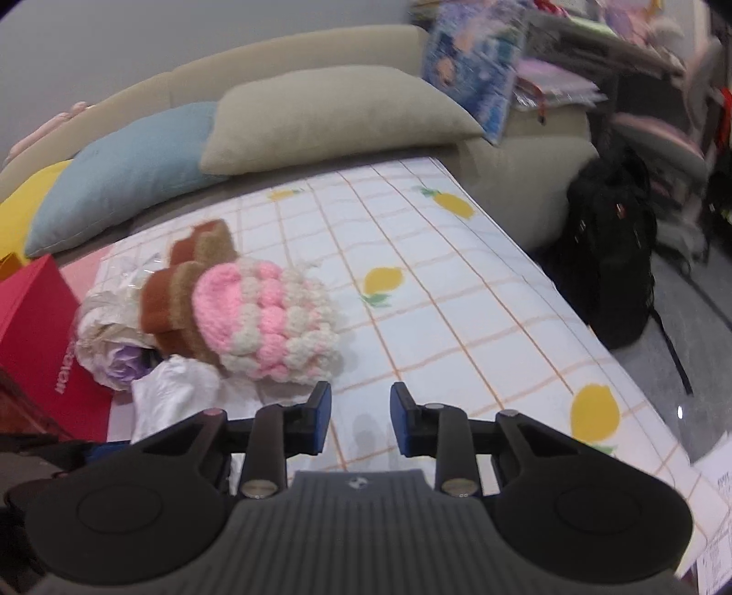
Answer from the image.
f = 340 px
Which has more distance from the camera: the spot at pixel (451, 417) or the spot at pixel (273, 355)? The spot at pixel (273, 355)
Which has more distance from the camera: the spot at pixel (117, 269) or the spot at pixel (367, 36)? The spot at pixel (367, 36)
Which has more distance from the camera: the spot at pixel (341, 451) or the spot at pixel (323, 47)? The spot at pixel (323, 47)
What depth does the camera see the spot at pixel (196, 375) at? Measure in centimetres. Around 15.6 centimetres
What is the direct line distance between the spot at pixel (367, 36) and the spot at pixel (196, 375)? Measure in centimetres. Around 128.3 centimetres
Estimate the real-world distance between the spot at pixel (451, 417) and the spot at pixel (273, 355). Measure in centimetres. Around 12.4 centimetres
